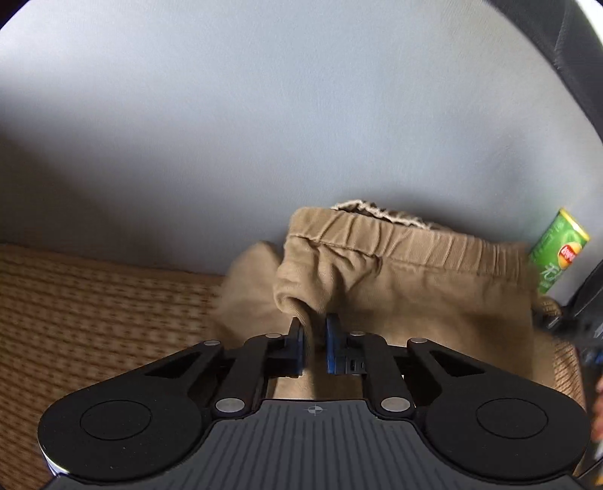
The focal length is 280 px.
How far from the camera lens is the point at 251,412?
0.203ft

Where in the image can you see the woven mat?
(94, 309)

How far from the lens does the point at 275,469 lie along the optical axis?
43 millimetres

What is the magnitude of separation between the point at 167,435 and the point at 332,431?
3.7 centimetres

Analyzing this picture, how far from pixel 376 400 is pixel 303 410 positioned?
1.9 centimetres

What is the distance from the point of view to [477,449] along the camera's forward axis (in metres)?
0.040

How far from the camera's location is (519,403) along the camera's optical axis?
0.050 meters

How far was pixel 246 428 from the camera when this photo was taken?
0.177 feet

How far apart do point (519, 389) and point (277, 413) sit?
0.222 ft

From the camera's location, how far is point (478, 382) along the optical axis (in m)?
0.062

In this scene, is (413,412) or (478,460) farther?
(413,412)

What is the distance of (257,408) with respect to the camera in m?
0.064

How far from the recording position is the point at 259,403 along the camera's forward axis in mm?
65

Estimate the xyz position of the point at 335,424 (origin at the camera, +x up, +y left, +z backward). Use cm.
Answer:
(-3.9, -0.7, -5.6)

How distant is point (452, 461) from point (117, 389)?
85 millimetres

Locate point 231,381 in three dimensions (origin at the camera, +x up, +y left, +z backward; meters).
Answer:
(-0.036, 0.021, -0.072)
